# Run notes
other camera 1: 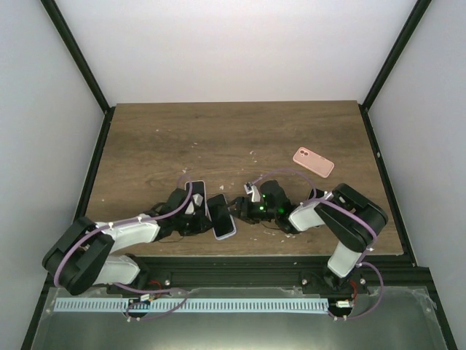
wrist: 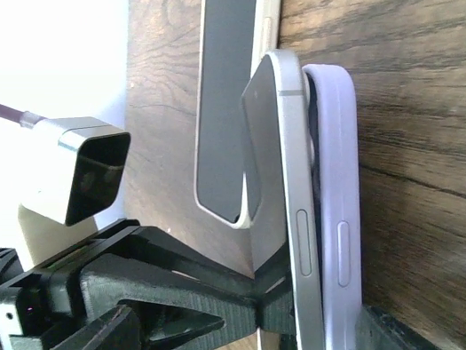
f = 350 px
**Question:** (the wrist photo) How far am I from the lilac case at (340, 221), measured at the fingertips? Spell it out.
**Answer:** four centimetres

